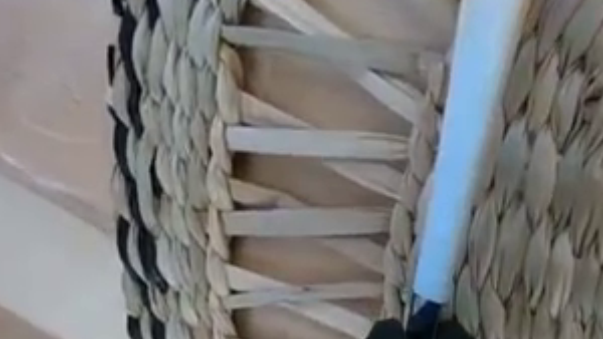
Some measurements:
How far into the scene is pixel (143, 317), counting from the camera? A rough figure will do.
~14 cm
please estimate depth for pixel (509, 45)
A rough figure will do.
~9 cm
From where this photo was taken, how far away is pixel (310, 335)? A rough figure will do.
~12 cm
